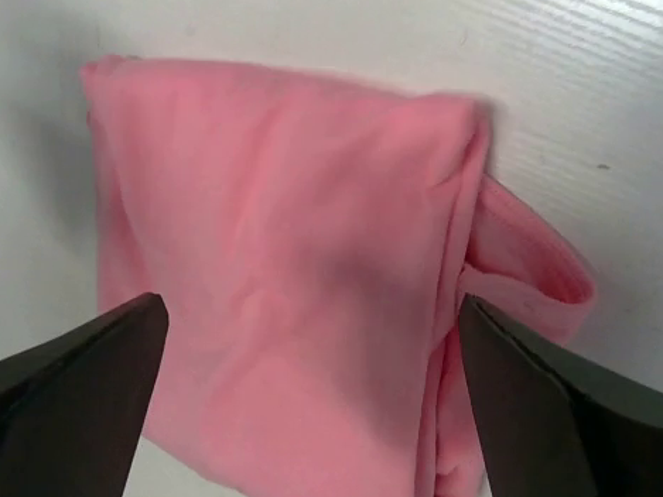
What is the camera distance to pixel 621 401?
77 mm

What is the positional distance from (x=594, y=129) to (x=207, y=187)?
0.511 feet

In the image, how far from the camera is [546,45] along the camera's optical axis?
18.0 centimetres

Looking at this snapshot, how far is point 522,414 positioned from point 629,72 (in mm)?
124

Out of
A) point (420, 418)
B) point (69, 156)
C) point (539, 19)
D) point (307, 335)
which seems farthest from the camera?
point (69, 156)

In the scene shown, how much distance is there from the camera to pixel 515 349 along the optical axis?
104 millimetres

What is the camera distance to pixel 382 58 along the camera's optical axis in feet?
0.697

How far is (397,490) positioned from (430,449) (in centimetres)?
2.1

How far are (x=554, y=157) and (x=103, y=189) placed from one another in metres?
0.221

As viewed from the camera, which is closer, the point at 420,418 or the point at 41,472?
the point at 41,472

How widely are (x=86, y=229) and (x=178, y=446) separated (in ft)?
0.492

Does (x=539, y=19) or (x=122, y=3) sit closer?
(x=539, y=19)

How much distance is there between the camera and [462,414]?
0.699ft

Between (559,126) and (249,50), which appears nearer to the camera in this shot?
(559,126)

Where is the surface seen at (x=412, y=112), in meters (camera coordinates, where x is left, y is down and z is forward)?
(-0.029, -0.048, 0.196)

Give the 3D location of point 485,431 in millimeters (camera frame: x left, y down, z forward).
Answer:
(-35, 41, 125)

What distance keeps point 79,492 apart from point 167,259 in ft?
0.561

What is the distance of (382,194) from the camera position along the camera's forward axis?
0.690 feet

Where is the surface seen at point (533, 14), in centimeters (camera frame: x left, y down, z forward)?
(-6.7, -7.7, 18.0)

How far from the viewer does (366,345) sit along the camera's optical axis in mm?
216

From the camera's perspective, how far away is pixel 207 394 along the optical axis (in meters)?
0.264

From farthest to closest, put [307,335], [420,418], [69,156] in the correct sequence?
1. [69,156]
2. [307,335]
3. [420,418]

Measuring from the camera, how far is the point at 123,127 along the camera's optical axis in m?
0.266
